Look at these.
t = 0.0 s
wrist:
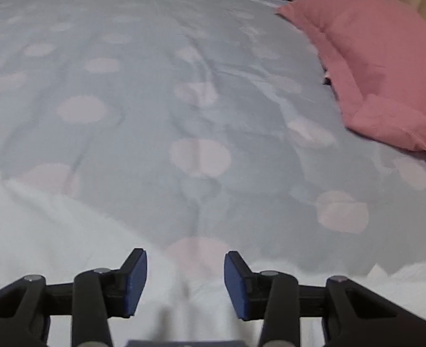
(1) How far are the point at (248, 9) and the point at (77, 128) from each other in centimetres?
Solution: About 79.6 cm.
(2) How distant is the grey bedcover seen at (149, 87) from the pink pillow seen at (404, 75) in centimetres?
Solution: About 46.7 cm.
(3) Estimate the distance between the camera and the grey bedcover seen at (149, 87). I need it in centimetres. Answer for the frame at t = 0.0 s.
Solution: About 47.6 cm.
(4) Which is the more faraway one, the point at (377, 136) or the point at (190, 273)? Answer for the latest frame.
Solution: The point at (377, 136).
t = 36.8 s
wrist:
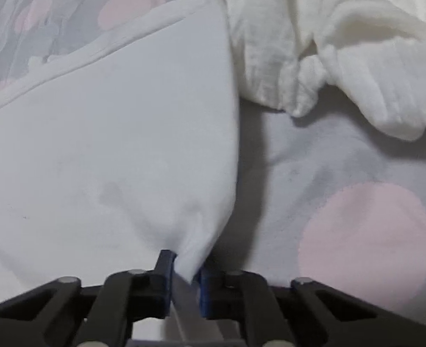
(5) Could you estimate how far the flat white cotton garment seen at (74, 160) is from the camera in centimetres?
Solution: About 18.6 cm.
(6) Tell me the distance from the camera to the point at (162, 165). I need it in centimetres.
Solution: About 16.1 cm.
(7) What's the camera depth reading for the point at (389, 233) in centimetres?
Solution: About 14.1 cm.
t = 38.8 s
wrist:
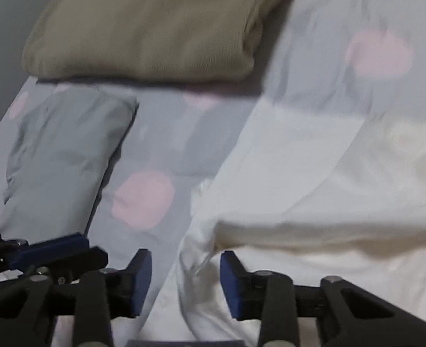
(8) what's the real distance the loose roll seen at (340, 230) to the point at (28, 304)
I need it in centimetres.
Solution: About 15.7 cm.
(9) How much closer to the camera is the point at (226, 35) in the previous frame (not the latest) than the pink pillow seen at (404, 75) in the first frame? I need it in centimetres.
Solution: 33.8 cm.
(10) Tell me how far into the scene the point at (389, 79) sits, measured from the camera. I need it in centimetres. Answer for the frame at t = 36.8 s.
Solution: About 13.1 cm.
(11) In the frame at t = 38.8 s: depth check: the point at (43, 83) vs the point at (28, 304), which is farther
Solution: The point at (43, 83).
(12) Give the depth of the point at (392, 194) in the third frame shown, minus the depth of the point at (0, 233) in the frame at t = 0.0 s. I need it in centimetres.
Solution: -5.9 cm.
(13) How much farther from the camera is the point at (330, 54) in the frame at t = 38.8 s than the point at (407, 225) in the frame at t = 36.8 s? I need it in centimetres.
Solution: 14.5 cm.
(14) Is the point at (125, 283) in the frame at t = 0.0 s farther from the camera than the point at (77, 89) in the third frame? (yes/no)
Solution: No.
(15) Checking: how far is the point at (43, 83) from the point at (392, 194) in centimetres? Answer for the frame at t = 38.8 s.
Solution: About 61.0 cm.
